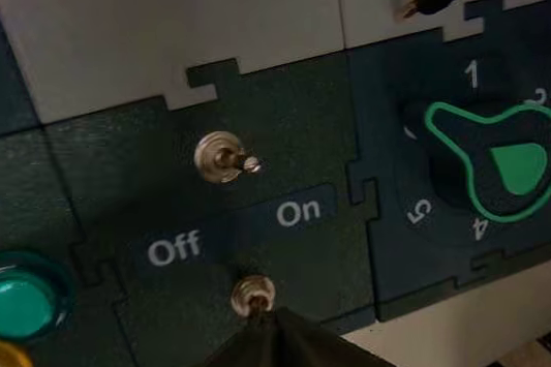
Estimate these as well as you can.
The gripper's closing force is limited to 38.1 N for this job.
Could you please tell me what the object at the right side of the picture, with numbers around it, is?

Knob

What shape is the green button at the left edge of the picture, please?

Round

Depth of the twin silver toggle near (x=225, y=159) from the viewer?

approximately 5.7 inches

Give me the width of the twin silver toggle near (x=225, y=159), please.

approximately 0.7 inches

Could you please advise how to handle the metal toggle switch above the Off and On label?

Push the tip of its lever gently sideways without forcing it.

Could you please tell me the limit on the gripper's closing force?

38.1 N

